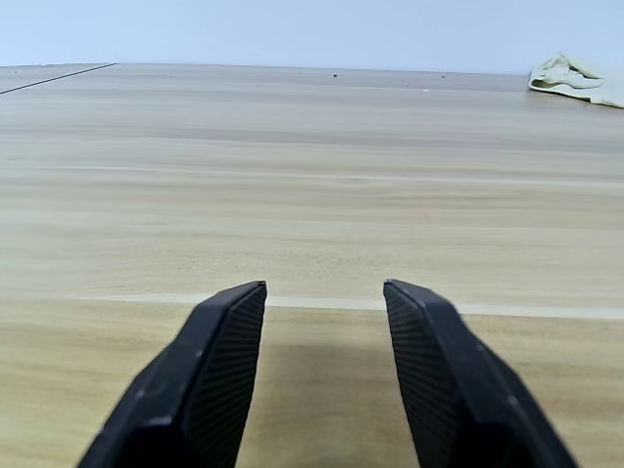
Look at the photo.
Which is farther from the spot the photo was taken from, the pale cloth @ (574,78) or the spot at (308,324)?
The pale cloth @ (574,78).

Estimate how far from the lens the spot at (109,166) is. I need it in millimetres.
Around 236 mm.

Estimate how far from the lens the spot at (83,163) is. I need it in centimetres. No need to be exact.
Around 24 cm.

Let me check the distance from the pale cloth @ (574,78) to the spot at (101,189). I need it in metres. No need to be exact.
Around 0.69 m.

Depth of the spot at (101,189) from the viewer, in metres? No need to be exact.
Around 0.21 m.

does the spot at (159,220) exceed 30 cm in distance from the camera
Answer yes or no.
No.

